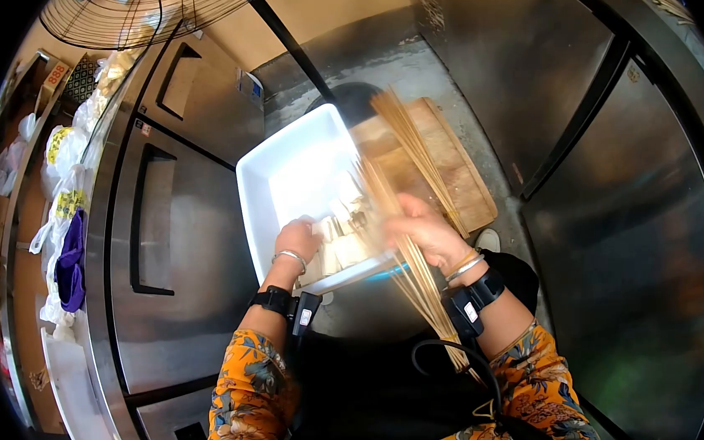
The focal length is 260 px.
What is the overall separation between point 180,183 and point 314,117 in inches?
13.57

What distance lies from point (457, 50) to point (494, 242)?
64.1 centimetres

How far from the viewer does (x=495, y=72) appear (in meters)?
0.509

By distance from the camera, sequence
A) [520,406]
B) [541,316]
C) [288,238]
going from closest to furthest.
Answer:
[520,406]
[288,238]
[541,316]

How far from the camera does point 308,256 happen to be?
0.410 m

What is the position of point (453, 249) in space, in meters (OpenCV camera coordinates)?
(0.124, 0.035, 0.295)

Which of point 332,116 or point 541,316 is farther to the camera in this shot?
point 541,316

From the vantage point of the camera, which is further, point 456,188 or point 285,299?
point 456,188

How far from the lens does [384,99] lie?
1.867 ft

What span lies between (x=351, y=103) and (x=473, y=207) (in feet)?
2.643

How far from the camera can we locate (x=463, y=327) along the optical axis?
26.9 cm

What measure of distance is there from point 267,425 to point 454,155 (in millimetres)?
568

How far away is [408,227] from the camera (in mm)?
332

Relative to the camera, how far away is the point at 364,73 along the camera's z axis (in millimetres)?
1157

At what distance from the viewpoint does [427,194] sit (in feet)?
1.651

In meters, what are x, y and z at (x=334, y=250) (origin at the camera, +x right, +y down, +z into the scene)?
(-0.032, 0.055, 0.466)

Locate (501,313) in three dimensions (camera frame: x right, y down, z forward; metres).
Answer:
(0.186, 0.115, 0.266)

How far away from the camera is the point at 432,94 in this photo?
0.980 metres

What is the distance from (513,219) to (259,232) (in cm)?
79.2

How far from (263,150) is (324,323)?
66.5 centimetres

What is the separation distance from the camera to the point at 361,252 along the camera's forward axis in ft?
1.491

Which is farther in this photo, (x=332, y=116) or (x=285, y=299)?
(x=332, y=116)

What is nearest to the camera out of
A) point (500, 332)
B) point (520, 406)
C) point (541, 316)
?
point (520, 406)
